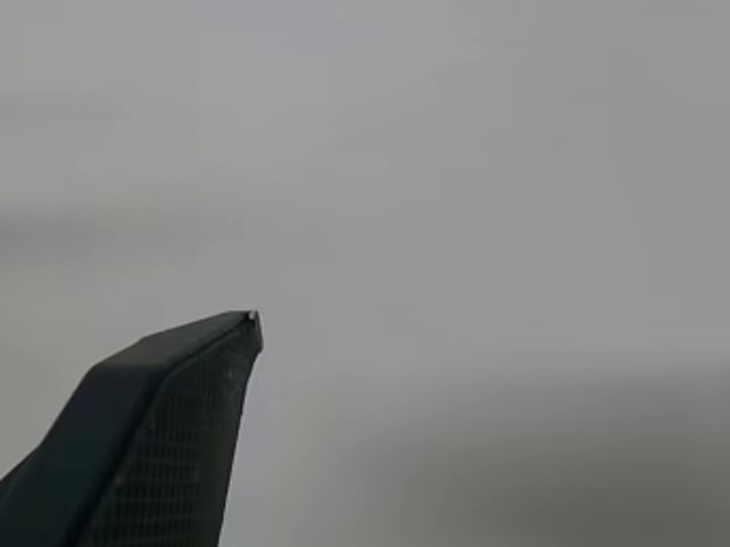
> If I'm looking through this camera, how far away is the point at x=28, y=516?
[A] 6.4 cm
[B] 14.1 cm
[A]
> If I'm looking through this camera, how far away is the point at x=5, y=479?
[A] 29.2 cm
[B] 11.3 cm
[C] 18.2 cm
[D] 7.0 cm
[D]
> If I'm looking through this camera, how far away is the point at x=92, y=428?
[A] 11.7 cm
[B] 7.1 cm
[B]
